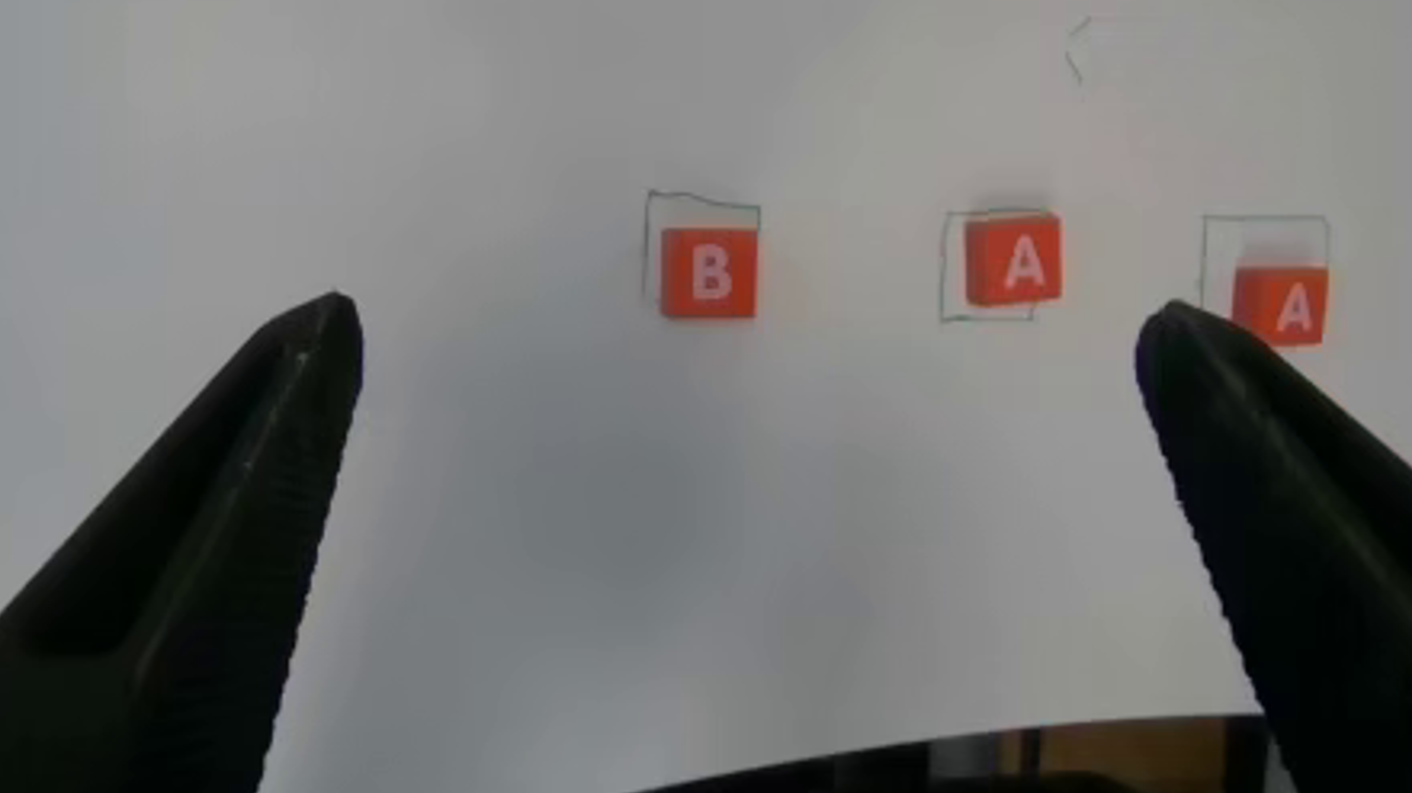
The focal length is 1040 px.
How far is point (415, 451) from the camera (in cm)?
34.5
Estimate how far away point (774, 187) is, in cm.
35.6
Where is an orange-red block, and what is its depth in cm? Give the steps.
Pixel: (1282, 293)
Edges: (1233, 306), (1326, 306)
Size in the image = 1326 - 1233 = 93 px
True size ≈ 3.5 cm
Distance from the camera = focal length · true size / size in the image = 1040 · 3.5 / 93 = 39.1 cm
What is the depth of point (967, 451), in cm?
38.7
